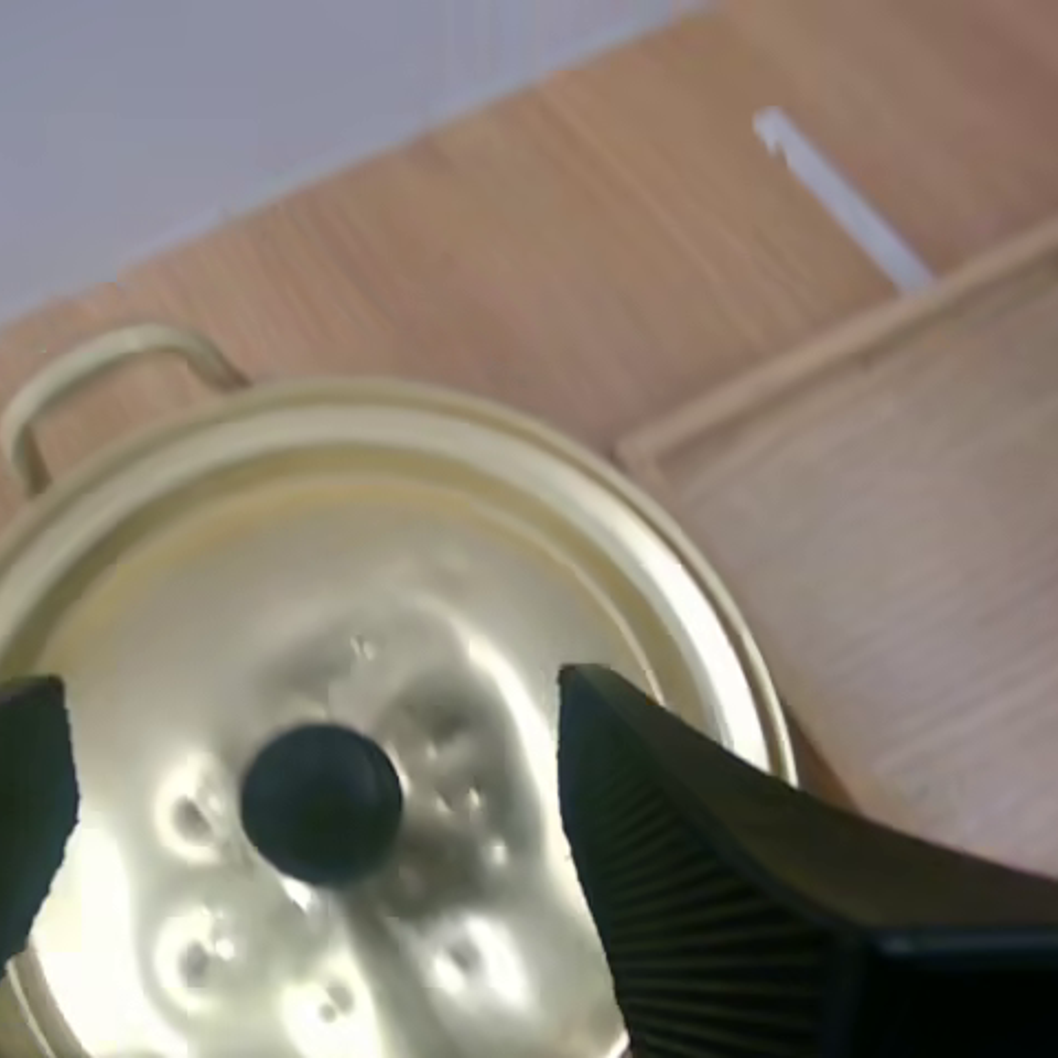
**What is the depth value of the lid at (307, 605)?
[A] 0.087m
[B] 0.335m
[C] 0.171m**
C

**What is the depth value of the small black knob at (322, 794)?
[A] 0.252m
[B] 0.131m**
B

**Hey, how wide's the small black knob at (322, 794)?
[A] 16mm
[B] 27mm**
B

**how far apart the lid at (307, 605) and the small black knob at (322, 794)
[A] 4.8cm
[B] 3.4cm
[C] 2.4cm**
A

